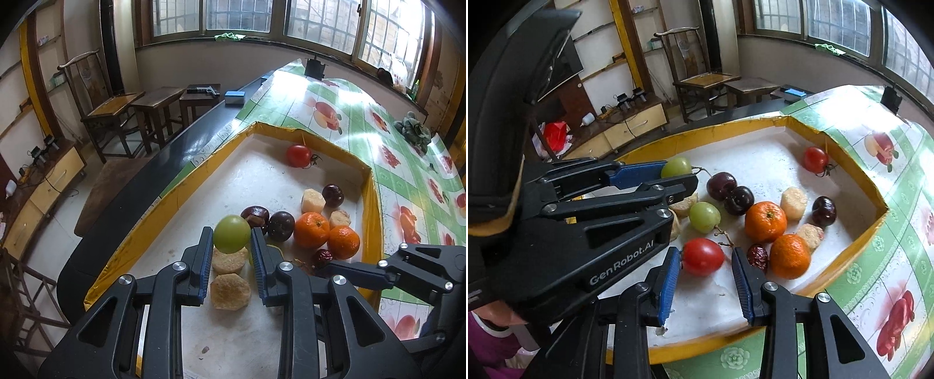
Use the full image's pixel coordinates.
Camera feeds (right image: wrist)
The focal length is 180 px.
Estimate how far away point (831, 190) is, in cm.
17.1
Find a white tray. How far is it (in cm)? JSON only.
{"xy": [759, 163], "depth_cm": 20.4}
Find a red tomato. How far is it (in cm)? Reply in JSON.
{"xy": [702, 256], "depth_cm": 11.4}
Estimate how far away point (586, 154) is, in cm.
135.2
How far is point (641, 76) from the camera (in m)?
1.369
